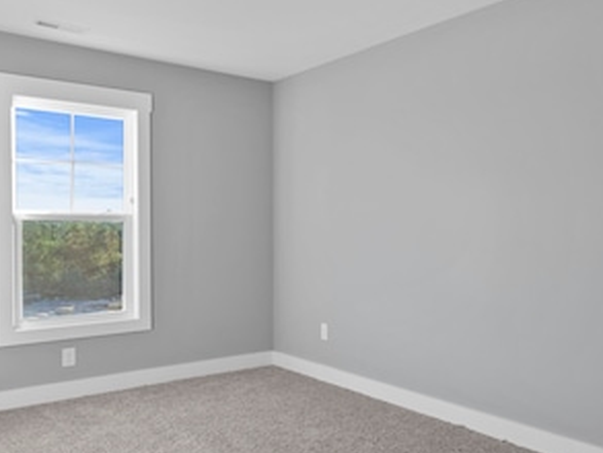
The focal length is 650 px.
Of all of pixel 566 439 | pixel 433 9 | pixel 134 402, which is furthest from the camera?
pixel 134 402

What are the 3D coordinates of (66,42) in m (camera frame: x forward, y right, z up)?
(4.71, -1.55, 1.25)

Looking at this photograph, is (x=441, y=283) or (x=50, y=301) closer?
(x=441, y=283)

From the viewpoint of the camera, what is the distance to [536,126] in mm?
3298

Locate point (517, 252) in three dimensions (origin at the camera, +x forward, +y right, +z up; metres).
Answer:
(3.41, 1.19, -0.14)

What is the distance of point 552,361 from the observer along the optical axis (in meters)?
3.22

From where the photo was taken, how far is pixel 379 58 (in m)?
4.44

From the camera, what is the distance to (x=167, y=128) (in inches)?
203

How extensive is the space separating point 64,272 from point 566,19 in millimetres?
3703

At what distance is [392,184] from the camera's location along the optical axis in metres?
4.34

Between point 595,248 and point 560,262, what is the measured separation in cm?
23

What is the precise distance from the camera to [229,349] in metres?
5.44

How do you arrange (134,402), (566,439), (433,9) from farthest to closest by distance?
(134,402) → (433,9) → (566,439)

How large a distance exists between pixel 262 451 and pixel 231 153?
2668 mm

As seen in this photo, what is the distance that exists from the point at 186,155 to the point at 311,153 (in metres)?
0.97

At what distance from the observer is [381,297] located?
4434 millimetres

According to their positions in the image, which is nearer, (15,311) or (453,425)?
(453,425)

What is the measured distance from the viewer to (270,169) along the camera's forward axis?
5.64 m

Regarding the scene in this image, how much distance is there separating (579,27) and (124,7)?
252 cm

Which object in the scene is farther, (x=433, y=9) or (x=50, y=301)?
(x=50, y=301)

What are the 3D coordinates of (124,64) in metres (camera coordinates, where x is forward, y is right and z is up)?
(4.99, -1.25, 1.17)

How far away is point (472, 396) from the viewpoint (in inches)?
146

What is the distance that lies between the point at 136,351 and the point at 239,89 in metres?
2.21
